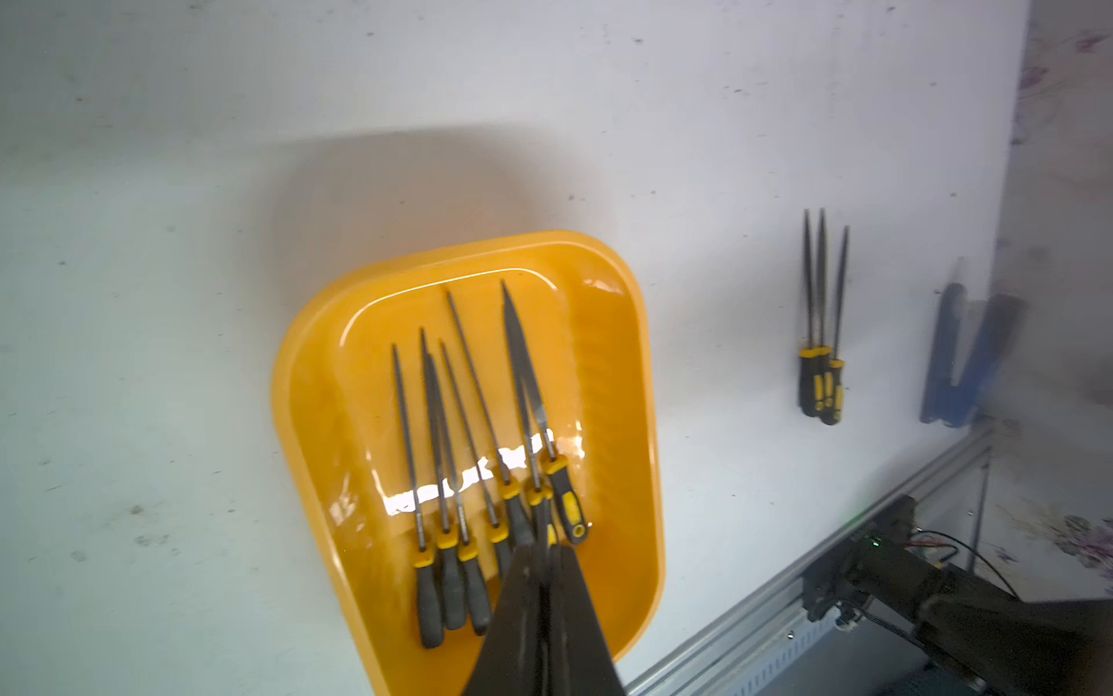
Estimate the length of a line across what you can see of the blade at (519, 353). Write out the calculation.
True size ≈ 10.5 cm
Edge pixels: (503, 297), (548, 455)
Size in the image = √((548 − 503)² + (455 − 297)²) = 164 px
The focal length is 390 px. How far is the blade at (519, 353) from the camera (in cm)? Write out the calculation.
Distance = focal length × true size ÷ size in the image = 390 × 10.5 ÷ 164 = 25.0 cm
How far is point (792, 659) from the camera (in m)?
0.47
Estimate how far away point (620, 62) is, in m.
0.24
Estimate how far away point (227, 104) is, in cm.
16.9
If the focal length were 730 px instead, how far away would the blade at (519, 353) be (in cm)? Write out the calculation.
Distance = focal length × true size ÷ size in the image = 730 × 10.5 ÷ 164 = 46.7 cm
